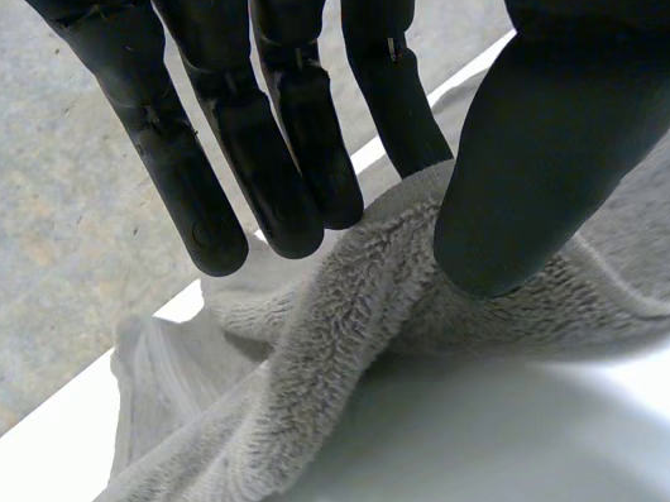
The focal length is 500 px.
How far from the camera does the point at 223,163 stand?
0.69 meters

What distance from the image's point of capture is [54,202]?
63.4cm

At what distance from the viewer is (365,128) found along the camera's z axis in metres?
0.76

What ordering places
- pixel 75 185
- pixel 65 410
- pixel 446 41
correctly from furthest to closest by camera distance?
pixel 446 41
pixel 75 185
pixel 65 410

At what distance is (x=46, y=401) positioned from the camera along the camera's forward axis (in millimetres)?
653

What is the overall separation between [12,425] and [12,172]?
319 mm

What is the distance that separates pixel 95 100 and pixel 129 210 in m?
0.14

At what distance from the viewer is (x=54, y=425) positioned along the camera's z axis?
523mm

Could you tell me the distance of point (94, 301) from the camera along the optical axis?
0.66 m

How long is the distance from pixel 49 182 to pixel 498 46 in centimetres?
68.4

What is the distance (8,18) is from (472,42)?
634mm

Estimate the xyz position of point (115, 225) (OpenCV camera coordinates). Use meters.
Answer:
(-0.284, -0.032, 0.660)

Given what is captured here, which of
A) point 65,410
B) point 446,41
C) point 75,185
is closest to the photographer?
point 65,410

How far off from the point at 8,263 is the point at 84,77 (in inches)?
9.68

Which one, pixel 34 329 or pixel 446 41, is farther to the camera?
pixel 446 41

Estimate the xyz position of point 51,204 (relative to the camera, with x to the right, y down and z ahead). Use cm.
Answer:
(-35.0, -5.8, 63.3)

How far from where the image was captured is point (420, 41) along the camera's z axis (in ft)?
2.52

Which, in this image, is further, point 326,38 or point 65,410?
point 326,38

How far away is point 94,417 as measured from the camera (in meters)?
0.46

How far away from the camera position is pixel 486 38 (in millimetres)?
806

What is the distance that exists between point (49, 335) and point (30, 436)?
142mm

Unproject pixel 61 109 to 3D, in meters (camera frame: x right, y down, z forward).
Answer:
(-0.332, -0.172, 0.625)
